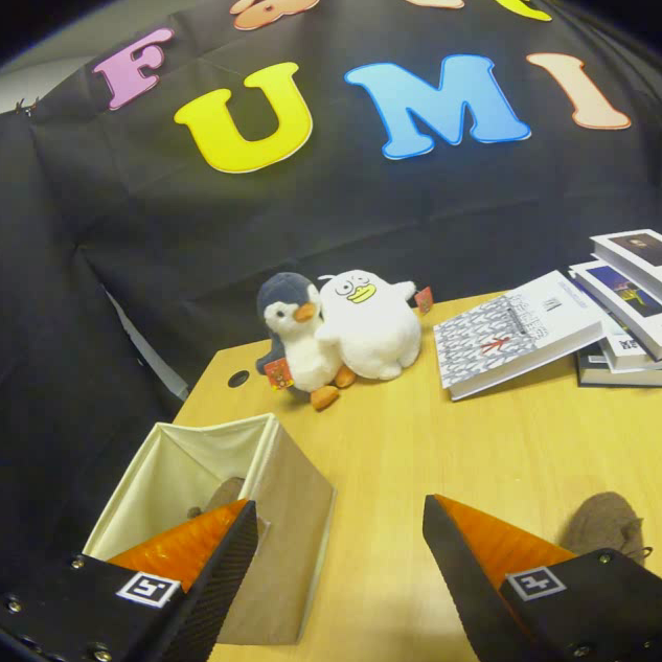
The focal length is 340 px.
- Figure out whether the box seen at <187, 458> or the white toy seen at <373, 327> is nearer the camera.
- Going with the box.
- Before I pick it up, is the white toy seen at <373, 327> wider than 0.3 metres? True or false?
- false
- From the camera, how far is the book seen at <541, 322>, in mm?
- 410 millimetres or so.
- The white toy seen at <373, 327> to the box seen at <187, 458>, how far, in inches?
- Somewhere around 13.3 inches.
